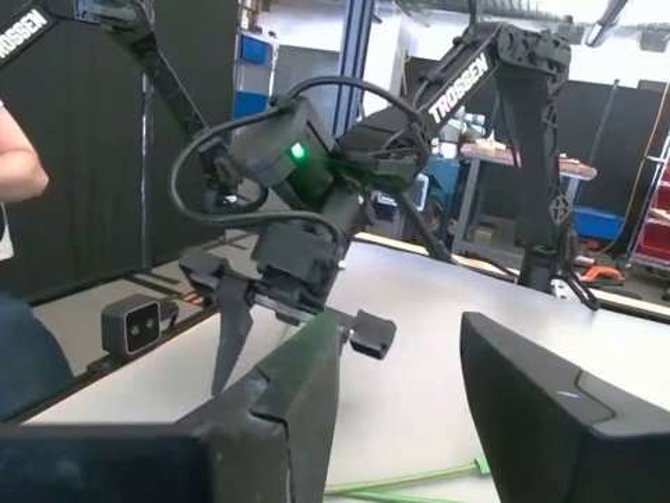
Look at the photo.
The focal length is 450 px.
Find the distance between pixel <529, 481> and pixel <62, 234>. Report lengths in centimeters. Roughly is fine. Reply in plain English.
The distance from pixel <529, 481> to pixel <62, 234> is 243 cm.

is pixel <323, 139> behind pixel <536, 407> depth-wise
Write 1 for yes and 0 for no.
1

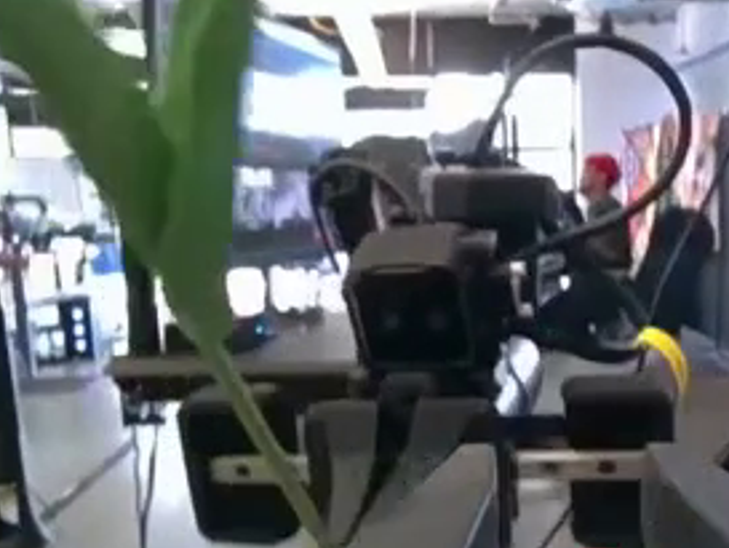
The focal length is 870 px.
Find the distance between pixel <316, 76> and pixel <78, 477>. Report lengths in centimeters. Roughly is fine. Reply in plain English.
The distance from pixel <316, 76> to pixel <78, 477> is 278 cm.

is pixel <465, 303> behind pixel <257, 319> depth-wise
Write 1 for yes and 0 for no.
0

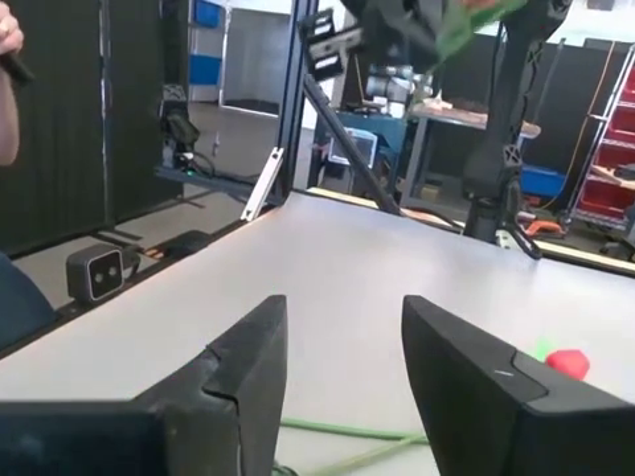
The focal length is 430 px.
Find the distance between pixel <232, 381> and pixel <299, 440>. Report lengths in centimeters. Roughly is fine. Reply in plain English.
The distance from pixel <232, 381> to pixel <299, 440> is 26 cm.

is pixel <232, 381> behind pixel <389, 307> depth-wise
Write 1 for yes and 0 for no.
0

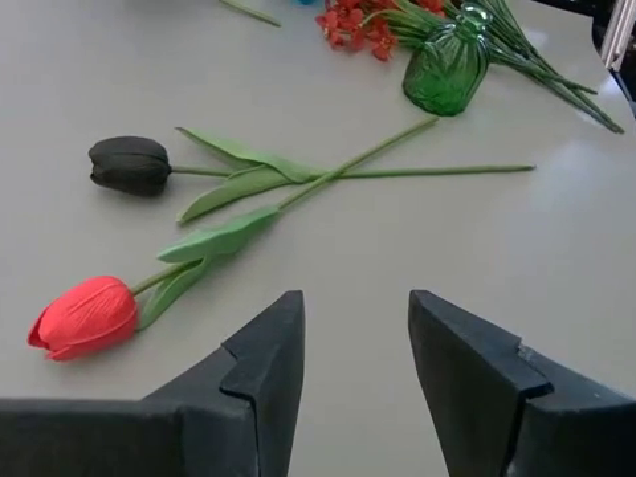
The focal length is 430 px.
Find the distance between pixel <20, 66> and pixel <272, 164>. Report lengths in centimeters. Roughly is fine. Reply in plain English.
The distance from pixel <20, 66> to pixel <272, 164> is 20 cm.

